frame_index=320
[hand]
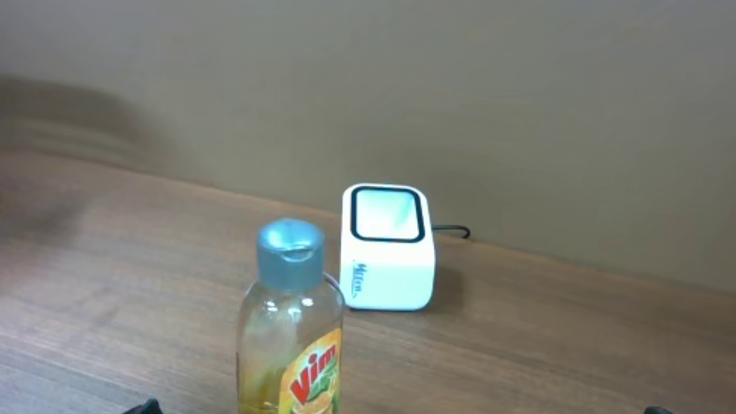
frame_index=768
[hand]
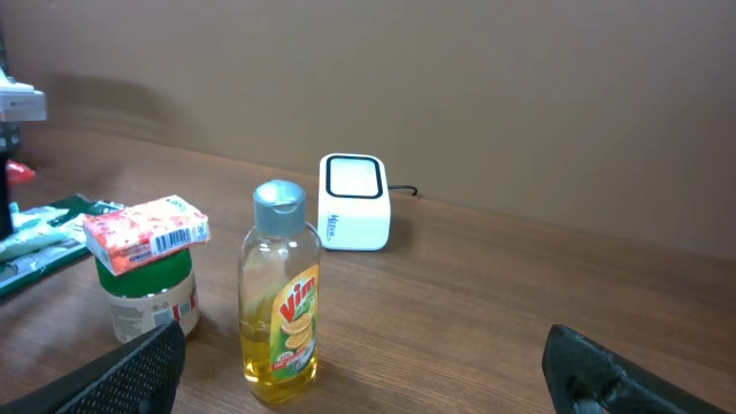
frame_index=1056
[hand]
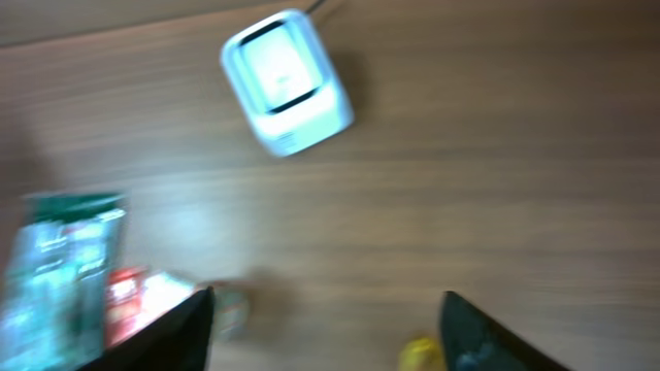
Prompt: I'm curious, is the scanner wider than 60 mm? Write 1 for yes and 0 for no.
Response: 1

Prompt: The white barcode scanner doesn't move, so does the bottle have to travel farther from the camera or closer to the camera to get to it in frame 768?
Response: Farther.

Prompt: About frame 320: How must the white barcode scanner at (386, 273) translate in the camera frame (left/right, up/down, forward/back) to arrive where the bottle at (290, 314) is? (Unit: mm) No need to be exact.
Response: Left by 39 mm; down by 9 mm; back by 226 mm.

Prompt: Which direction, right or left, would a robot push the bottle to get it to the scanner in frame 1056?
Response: Left.

